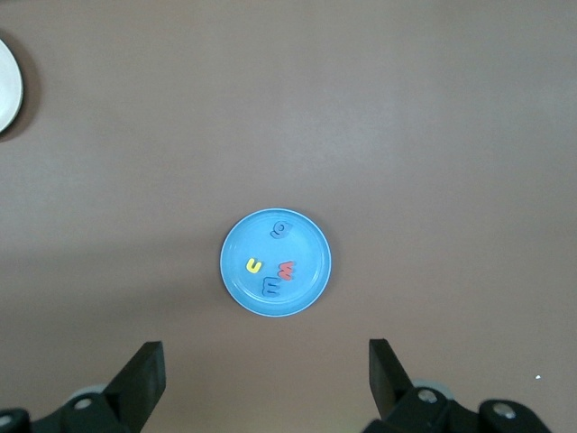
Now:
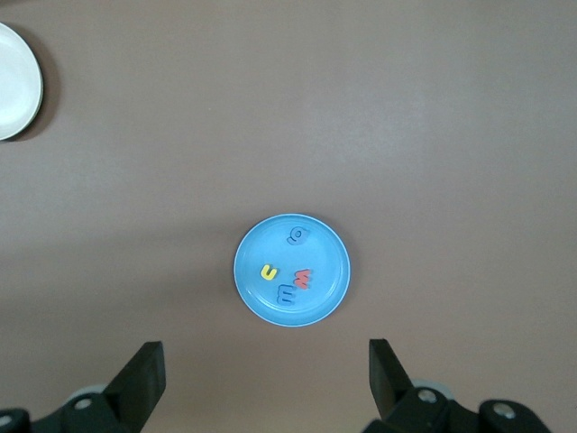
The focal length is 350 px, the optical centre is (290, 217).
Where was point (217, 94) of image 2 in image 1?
[200, 95]
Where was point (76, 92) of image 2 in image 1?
[58, 94]
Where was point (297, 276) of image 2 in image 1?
[281, 268]
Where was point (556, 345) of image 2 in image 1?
[518, 322]
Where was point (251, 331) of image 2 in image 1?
[238, 324]
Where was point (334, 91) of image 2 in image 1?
[311, 93]
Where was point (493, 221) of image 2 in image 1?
[459, 211]
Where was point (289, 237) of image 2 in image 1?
[273, 231]
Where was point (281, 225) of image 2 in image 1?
[265, 219]
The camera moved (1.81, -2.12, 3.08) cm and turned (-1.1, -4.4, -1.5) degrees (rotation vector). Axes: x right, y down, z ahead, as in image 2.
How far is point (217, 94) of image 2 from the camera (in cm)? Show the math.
Match in image 1: (200, 95)
Lens distortion: small
Without the rotation = (200, 95) rotated by (1.1, 4.4, 1.5) degrees = (231, 88)
Disparity in x = 231 - 217 = 14 px
Pixels from centre = 231 - 290 = -59 px
Depth = (focal length * move right - pixels from centre * move ahead) / disparity = (350 * 1.81 - (-59) * 3.08) / 14 = (633.5 - (-181.72)) / 14 = 815.22 / 14 = 58.2 cm
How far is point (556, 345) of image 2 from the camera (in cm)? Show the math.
Match in image 1: (518, 322)
Lens distortion: small
Without the rotation = (518, 322) rotated by (1.1, 4.4, 1.5) degrees = (554, 327)
Disparity in y = 327 - 345 = -18 px
Pixels from centre = 327 - 217 = 110 px
Depth = (focal length * move down - pixels from centre * move ahead) / disparity = (350 * (-2.12) - 110 * 3.08) / (-18) = (-742 - 338.8) / (-18) = -1080.8 / (-18) = 60.0 cm
